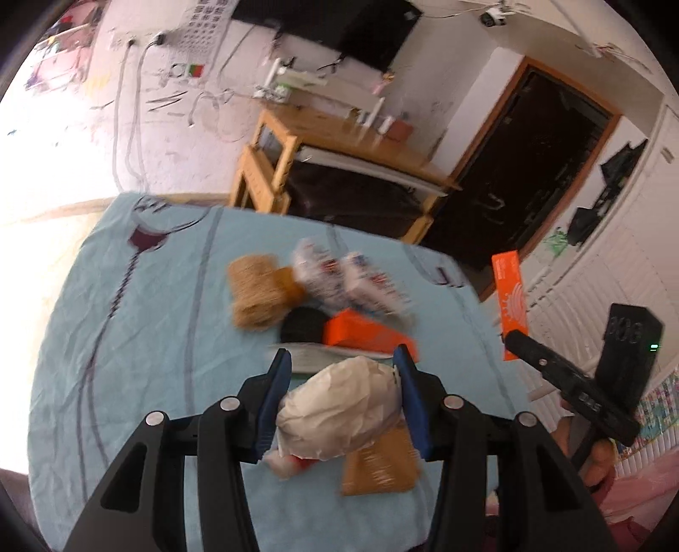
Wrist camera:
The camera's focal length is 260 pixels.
Is pixel (420, 123) or is the loofah sponge the farther one from the camera? Return JSON.

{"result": "pixel (420, 123)"}

Which one is closer to the lens, pixel (521, 147) or the crumpled white paper ball, in this image? Return JSON.

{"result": "crumpled white paper ball"}

At which pixel can you see a black disc, and how far away, in centimeters? Return JSON.

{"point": [304, 325], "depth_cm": 22.3}

Of pixel (294, 205) and pixel (258, 367), which one is farther from the camera? Return JSON.

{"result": "pixel (294, 205)"}

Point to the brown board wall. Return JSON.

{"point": null}

